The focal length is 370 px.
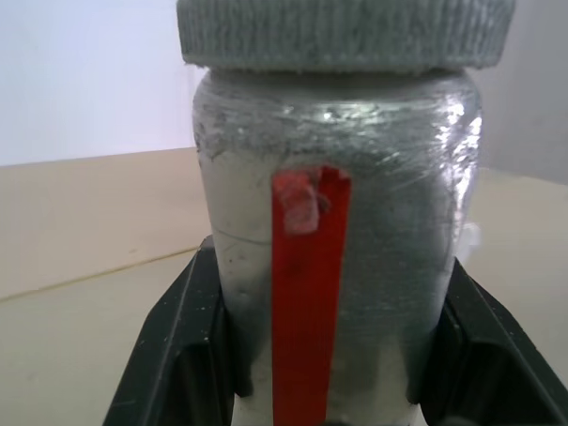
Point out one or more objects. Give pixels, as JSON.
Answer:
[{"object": "grey ribbed lid", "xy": [345, 27]}]

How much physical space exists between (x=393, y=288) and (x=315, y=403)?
0.087 ft

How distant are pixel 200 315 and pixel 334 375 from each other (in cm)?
2.5

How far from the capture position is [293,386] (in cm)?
6.4

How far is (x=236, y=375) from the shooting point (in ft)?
0.23

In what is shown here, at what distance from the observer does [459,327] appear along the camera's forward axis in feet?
0.20

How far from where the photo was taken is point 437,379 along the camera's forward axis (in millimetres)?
66

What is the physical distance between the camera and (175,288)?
6.9 cm

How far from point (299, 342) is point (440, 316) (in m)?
0.03

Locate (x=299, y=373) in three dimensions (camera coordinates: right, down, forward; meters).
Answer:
(0.003, 0.027, 0.062)

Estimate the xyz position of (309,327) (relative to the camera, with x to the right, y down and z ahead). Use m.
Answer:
(0.004, 0.018, 0.058)

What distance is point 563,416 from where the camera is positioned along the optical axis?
55mm

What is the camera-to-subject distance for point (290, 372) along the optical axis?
0.06 m

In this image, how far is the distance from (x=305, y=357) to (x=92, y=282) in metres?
0.24

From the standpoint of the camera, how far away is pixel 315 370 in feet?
0.20
